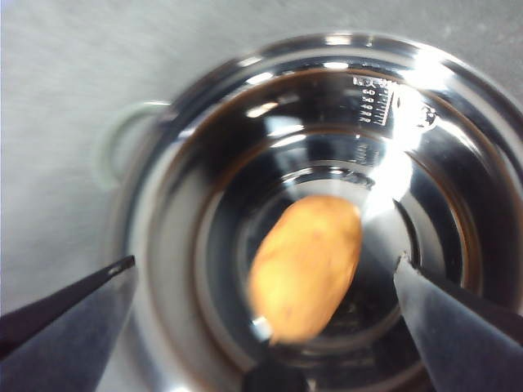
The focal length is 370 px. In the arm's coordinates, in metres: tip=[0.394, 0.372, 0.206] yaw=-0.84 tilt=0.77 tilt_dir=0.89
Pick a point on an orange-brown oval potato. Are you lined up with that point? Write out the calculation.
Orange-brown oval potato: pixel (306, 263)
Spot straight below the gripper: (287, 294)
Gap right in the picture ≈ 0.011 m
Gap up in the picture ≈ 0.017 m
Picture right, in the arm's axes = (cos(yaw), sin(yaw)) = (cos(-0.84), sin(-0.84)) = (0.667, -0.745)
Picture up, in the arm's axes = (-sin(yaw), cos(yaw)) = (0.745, 0.667)
Move = gap right × picture right + gap up × picture up = 0.011 × (0.667, -0.745) + 0.017 × (0.745, 0.667) = (0.020, 0.003) m
Goal = tip + move = (0.394, 0.372) + (0.020, 0.003) = (0.414, 0.375) m
Distance to move = √(0.020² + 0.003²) = 0.02022 m
Lined up (within 0.02 m)? 0.02022 ≥ 0.02, so no
